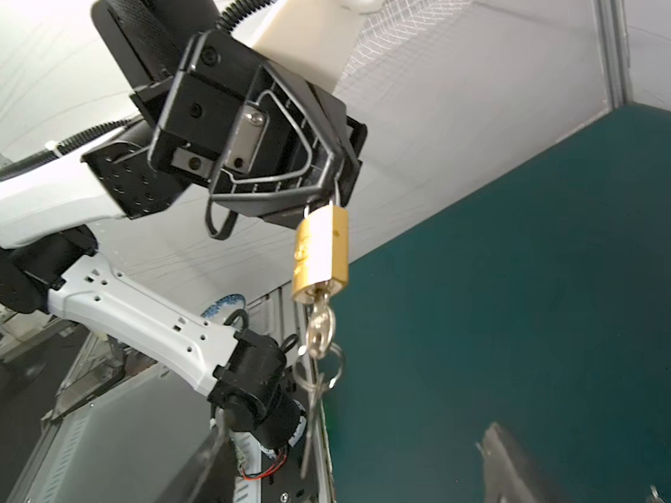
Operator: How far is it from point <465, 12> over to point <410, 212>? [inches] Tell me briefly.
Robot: From point <465, 12> to point <410, 212> it is 13.7 inches.
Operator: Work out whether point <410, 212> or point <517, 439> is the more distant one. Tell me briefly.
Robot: For point <410, 212> versus point <517, 439>, the deeper object is point <410, 212>.
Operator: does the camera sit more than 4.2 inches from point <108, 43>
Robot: Yes
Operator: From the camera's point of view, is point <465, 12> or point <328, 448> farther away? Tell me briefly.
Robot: Ranking point <328, 448> and point <465, 12> by depth, the farther comes out as point <465, 12>.
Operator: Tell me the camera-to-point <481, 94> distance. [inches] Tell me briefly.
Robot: The camera sees point <481, 94> at a depth of 28.0 inches.
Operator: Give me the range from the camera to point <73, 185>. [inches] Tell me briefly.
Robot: The camera is separated from point <73, 185> by 11.7 inches.
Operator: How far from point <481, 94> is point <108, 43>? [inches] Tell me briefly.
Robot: The distance from point <108, 43> to point <481, 94> is 25.4 inches.
